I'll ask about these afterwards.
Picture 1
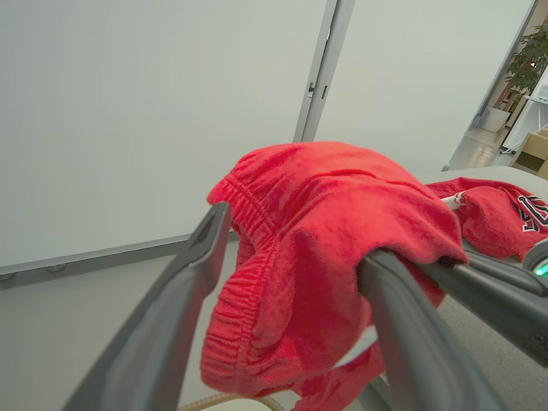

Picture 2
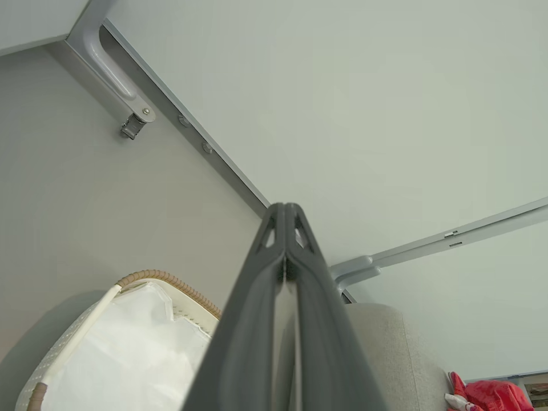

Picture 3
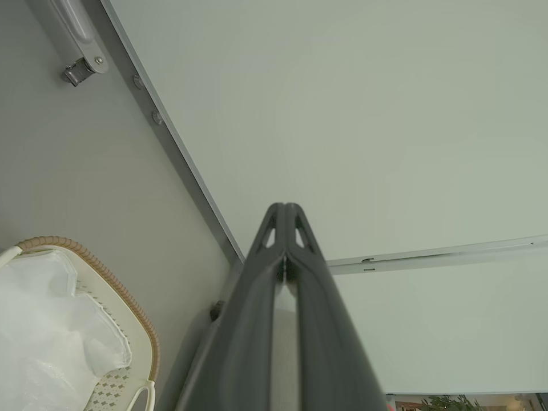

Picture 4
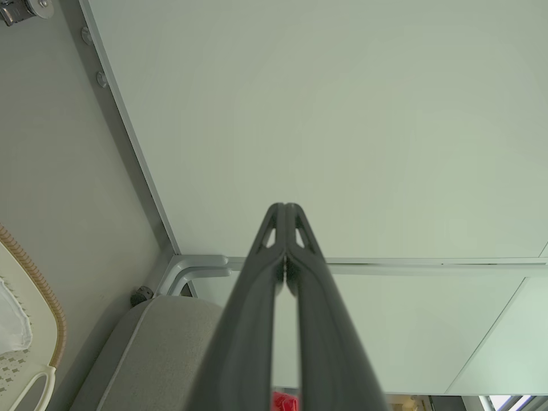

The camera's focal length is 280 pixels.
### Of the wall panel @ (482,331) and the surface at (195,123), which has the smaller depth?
surface at (195,123)

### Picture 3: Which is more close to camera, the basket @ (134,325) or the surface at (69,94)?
basket @ (134,325)

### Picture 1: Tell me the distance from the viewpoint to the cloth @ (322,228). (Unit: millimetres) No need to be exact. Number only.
92

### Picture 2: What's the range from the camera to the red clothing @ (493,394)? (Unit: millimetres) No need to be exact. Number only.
531

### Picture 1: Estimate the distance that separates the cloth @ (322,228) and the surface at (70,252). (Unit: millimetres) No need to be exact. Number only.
684

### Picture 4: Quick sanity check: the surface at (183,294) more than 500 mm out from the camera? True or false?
True

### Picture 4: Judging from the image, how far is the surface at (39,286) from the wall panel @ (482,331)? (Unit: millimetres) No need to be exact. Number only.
1366

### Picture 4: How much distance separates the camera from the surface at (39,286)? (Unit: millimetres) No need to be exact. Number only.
376

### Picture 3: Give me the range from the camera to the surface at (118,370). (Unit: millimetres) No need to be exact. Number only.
451

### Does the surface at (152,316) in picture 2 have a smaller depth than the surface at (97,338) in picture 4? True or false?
True

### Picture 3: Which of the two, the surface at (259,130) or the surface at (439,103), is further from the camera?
surface at (259,130)

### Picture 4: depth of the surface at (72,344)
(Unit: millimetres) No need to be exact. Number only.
601

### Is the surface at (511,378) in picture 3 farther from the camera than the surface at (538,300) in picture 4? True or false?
True

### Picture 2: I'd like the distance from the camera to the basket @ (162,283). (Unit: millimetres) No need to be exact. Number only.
405

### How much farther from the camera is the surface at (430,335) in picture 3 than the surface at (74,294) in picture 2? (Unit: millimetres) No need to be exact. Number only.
641

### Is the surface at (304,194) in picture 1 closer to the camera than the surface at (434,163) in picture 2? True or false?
True

